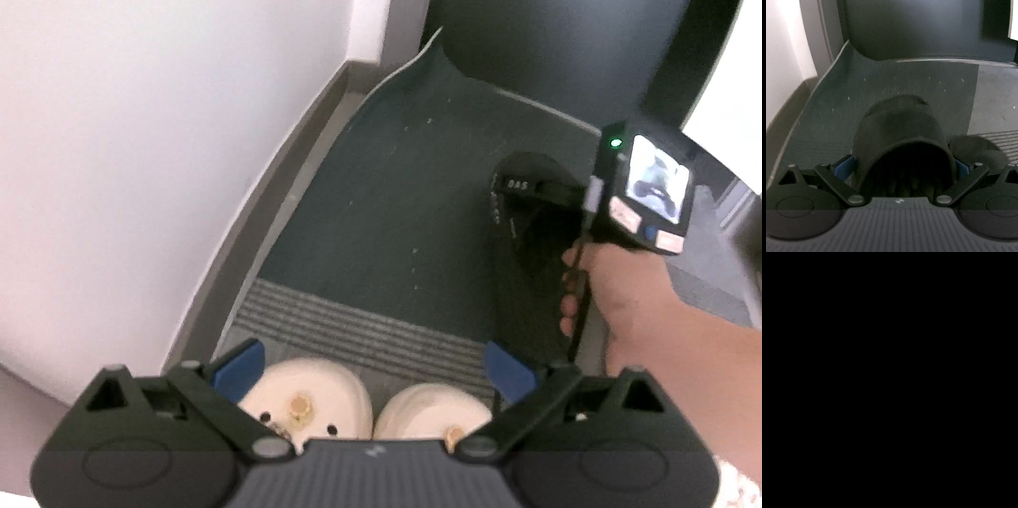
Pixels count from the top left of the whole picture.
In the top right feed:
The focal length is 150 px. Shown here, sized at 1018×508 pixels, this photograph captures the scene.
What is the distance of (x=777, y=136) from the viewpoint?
0.922 ft

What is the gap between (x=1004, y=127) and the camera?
247 millimetres

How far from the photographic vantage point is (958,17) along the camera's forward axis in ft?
1.408

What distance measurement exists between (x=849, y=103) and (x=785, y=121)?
0.179 metres

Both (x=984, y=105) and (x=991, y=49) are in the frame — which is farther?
(x=991, y=49)

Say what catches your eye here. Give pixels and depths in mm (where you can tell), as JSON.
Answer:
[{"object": "black slide sandal", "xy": [900, 132]}, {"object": "dark door", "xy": [918, 25], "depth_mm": 471}]

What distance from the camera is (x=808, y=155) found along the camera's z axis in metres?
0.255

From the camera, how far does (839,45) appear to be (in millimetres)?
426

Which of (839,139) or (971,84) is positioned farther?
(971,84)

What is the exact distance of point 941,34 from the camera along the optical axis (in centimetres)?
48.7

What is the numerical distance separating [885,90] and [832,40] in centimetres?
22.7

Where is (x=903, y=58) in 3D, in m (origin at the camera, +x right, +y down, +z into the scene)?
(0.042, -0.273, 0.562)

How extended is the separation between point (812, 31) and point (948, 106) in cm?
41.6

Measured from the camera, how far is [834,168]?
90 mm

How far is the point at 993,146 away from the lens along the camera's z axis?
21.3 cm

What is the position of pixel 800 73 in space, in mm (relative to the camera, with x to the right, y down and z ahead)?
(-293, -163, 393)

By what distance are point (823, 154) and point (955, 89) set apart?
1.130 feet

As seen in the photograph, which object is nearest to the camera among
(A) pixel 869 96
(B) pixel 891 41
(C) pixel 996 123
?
(C) pixel 996 123
